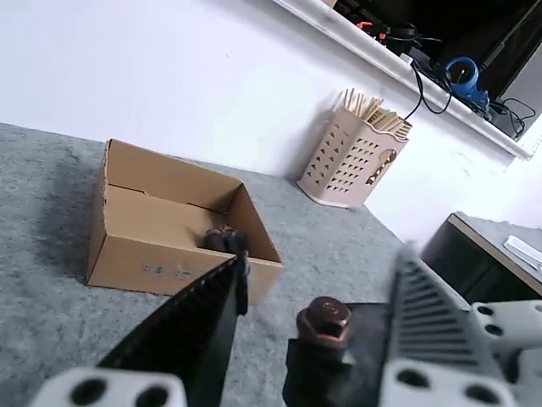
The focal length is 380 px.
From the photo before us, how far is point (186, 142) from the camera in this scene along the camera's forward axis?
0.55m

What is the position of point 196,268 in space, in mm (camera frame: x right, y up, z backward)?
(-61, -52, -307)

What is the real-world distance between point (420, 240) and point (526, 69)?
56.5cm

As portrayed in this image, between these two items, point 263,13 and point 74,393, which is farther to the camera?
point 263,13

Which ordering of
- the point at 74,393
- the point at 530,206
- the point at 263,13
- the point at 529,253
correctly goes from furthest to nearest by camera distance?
the point at 530,206, the point at 529,253, the point at 263,13, the point at 74,393

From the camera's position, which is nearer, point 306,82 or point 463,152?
point 306,82

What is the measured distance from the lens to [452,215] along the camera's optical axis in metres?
1.18

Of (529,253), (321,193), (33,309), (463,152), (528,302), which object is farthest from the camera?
(529,253)

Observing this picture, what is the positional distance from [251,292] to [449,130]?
0.72 meters

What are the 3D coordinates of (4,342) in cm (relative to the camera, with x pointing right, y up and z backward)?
(-15.4, -8.0, -22.0)

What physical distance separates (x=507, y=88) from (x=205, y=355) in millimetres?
1289

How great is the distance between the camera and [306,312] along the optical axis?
0.14 meters

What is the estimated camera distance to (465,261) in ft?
3.87

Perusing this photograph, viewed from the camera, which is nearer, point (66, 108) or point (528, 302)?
point (528, 302)

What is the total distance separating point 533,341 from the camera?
12.1cm

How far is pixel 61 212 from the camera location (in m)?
0.34

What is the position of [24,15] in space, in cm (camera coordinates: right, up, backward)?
(-23.8, 18.0, -36.4)

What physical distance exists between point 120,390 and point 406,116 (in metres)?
0.79

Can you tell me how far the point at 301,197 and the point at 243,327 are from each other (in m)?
0.37

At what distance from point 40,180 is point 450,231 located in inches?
45.96

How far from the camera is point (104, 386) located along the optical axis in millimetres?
68

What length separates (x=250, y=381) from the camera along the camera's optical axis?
11.05 inches

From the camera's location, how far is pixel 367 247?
61.1 centimetres
